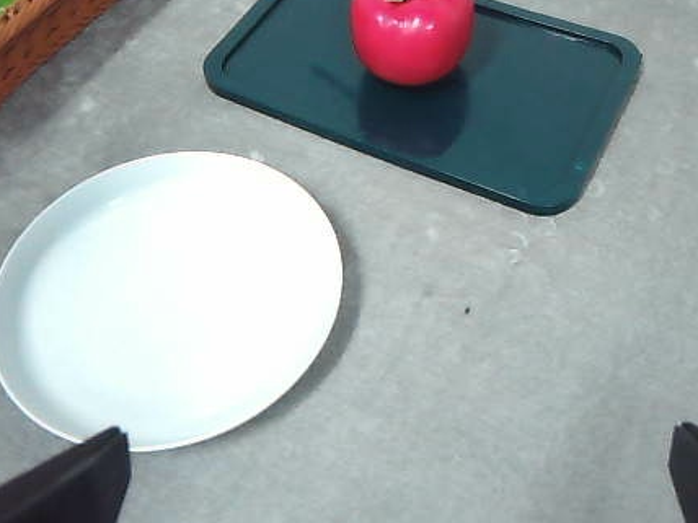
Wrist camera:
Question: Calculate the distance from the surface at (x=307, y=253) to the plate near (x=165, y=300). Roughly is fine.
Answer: ~8 cm

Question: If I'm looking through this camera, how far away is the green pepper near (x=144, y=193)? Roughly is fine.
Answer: I don't see the green pepper anywhere in the frame.

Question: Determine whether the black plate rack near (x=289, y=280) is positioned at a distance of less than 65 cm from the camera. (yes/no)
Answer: This image doesn't seem to have a black plate rack in it.

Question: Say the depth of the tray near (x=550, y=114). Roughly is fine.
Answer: ~47 cm

